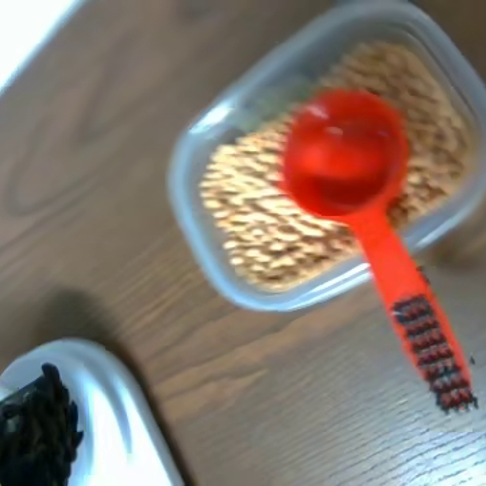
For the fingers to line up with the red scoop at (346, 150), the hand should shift 3.4 cm right.
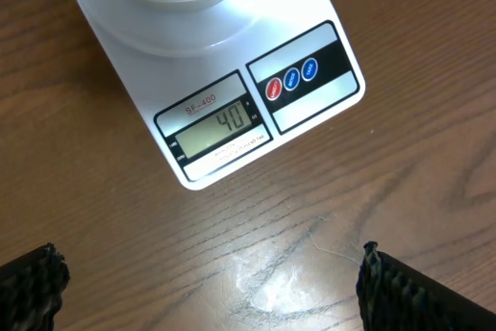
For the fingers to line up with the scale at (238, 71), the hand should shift 1.7 cm right.
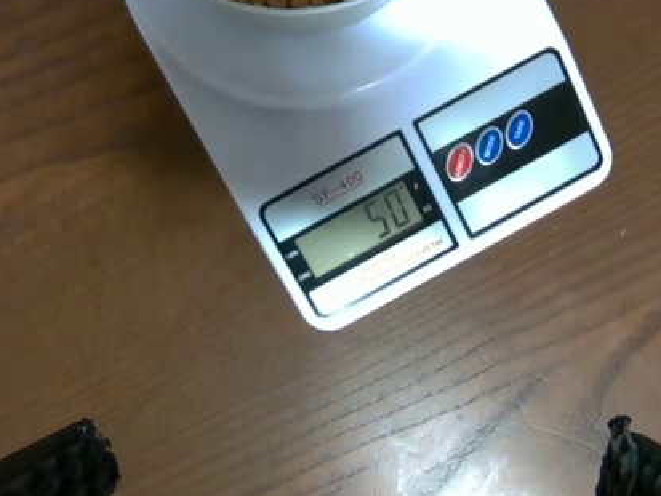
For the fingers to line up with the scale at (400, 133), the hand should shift 1.7 cm right.
